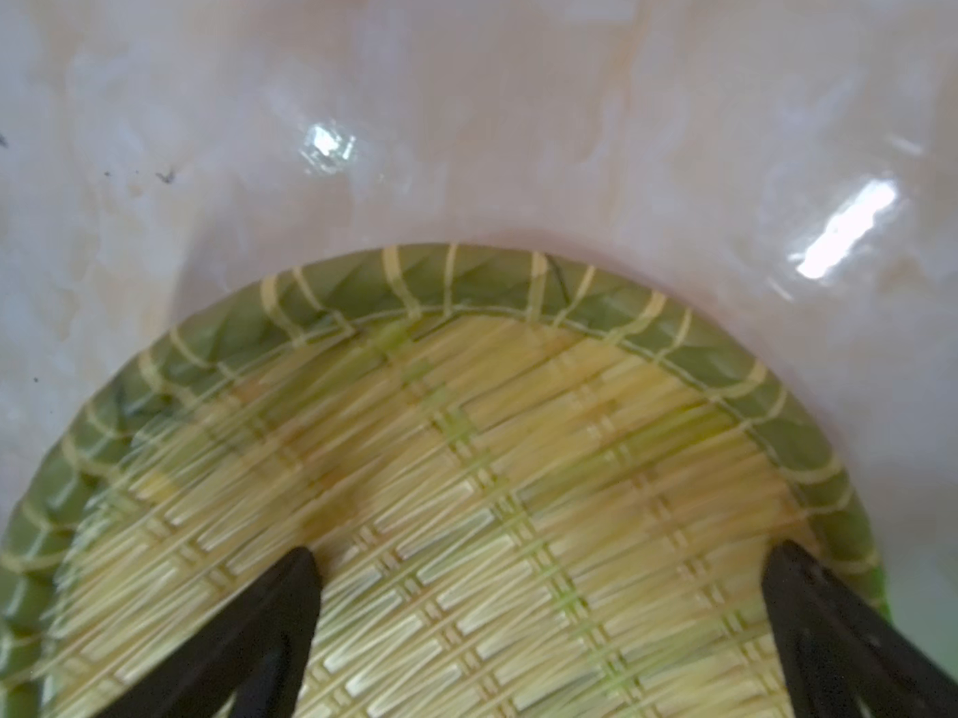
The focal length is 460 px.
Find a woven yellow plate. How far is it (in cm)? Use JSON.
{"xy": [536, 466], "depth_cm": 9.2}
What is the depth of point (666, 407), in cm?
8.7
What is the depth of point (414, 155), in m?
0.090
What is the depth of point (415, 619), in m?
0.100
